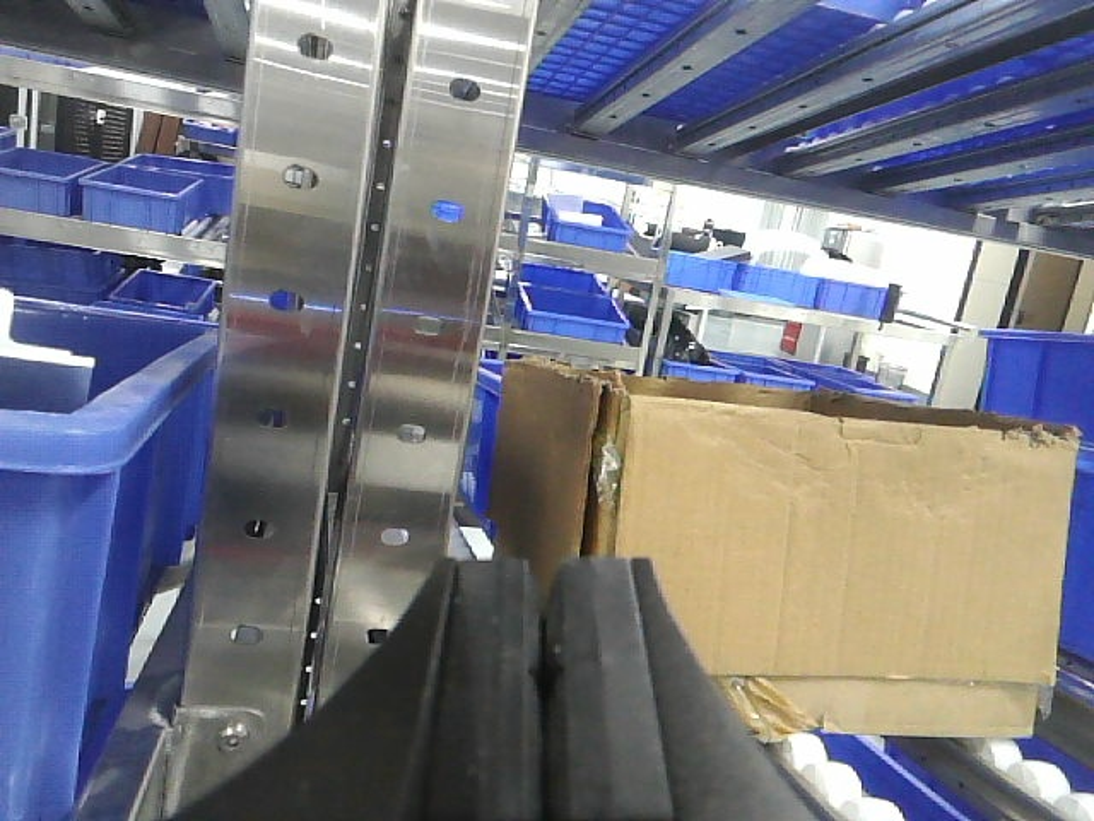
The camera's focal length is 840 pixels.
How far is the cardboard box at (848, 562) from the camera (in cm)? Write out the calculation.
True size ≈ 36.7 cm
Opposite edges: (498, 526), (1061, 585)
Size in pixels = √((1061 - 498)² + (585 - 526)²) = 566 px
Distance from the camera = focal length × true size / size in pixels = 840 × 36.7 / 566 = 54.5 cm
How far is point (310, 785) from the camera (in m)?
0.07
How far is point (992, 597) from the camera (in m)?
0.53
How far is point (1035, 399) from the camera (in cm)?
101.2
